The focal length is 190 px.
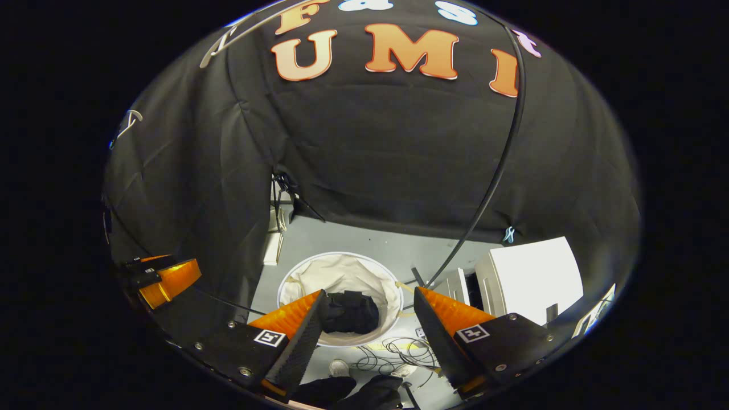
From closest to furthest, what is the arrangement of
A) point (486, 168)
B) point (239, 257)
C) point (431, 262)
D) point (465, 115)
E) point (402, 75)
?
point (402, 75)
point (465, 115)
point (486, 168)
point (239, 257)
point (431, 262)

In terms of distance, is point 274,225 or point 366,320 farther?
point 274,225

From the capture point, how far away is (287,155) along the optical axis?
3.106 ft

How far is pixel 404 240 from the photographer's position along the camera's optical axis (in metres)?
1.287

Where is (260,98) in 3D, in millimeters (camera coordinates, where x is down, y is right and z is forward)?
(-649, -545, 644)

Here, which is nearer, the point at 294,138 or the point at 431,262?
the point at 294,138

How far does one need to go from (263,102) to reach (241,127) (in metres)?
0.202

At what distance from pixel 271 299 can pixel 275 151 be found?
3.519 feet

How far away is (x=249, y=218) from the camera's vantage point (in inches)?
39.78

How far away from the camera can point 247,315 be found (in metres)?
0.753

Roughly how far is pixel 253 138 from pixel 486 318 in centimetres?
117.4

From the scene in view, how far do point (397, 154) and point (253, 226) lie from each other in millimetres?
1035

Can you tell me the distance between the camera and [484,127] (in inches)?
24.47

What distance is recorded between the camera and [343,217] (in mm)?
1321

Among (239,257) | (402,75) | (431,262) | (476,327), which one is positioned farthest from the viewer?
(431,262)

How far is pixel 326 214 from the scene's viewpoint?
1.328 meters

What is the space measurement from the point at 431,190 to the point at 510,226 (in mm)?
792

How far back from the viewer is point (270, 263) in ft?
3.614

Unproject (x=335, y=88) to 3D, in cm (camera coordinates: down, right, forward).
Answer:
(-58.4, -13.1, 60.5)

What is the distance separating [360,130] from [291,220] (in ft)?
3.212

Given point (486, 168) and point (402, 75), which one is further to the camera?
point (486, 168)

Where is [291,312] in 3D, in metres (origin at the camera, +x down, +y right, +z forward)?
(0.082, -0.053, 0.101)

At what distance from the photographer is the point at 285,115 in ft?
2.430
